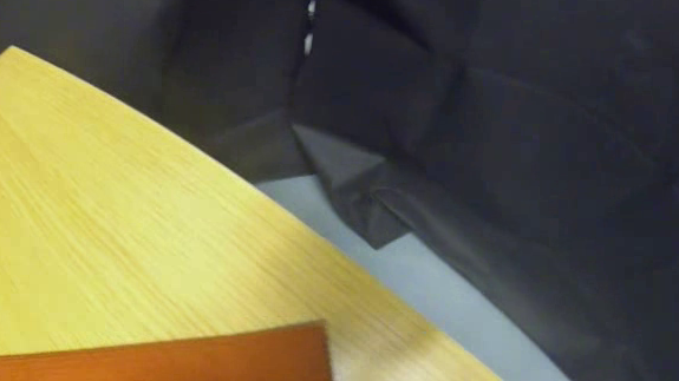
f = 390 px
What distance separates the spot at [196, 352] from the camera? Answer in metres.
approximately 0.125 metres

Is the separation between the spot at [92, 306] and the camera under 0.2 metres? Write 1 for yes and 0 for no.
1

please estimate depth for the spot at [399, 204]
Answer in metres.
approximately 0.688 metres

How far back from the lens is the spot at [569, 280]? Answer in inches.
approximately 20.1 inches

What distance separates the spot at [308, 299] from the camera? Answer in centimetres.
approximately 13.2 centimetres

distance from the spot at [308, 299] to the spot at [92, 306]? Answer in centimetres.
approximately 9.9 centimetres

